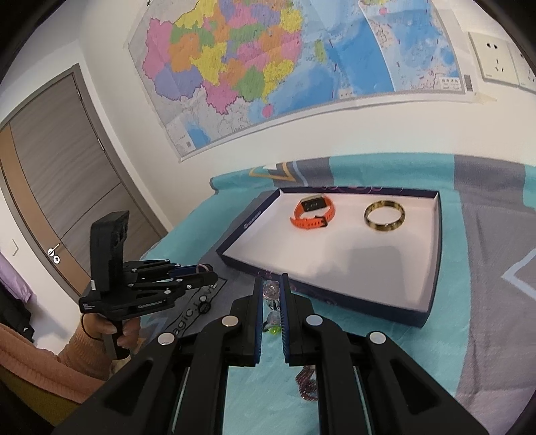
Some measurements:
Query: I'd like to know the width of the orange watch located at (319, 201). Use centimeters.
Result: 6.9 cm
